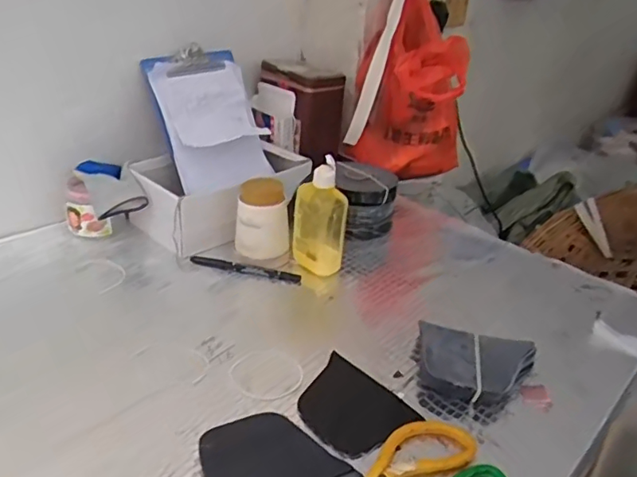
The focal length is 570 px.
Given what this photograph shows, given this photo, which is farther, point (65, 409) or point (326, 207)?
point (326, 207)

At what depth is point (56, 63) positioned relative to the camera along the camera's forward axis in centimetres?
78.9

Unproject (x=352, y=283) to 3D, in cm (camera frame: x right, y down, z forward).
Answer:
(4.2, 5.6, 70.4)

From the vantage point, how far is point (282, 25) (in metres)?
1.032

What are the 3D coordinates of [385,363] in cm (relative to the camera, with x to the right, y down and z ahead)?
(7.0, 13.1, 59.3)

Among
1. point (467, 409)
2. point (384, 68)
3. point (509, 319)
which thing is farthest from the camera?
point (384, 68)

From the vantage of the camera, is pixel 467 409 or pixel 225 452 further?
pixel 467 409

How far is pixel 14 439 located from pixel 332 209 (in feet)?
1.333

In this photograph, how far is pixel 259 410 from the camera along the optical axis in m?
0.526

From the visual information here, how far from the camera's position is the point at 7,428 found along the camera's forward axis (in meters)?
0.480

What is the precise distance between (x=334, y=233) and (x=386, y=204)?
159mm

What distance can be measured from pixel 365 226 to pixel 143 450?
17.59 inches

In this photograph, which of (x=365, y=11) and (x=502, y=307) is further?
(x=365, y=11)

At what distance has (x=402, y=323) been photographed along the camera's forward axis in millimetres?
650

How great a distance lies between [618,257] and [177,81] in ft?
3.918

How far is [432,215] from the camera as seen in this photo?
86.7cm

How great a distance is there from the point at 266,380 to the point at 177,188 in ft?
1.119

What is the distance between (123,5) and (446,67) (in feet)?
1.609

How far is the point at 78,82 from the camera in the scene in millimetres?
798

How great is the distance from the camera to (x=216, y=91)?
33.42 inches

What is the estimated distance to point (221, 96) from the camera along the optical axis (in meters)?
0.850

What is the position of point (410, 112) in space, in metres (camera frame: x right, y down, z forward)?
(0.147, -0.201, 0.904)

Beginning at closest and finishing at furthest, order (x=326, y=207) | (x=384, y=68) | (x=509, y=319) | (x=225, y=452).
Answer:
(x=225, y=452) → (x=326, y=207) → (x=509, y=319) → (x=384, y=68)
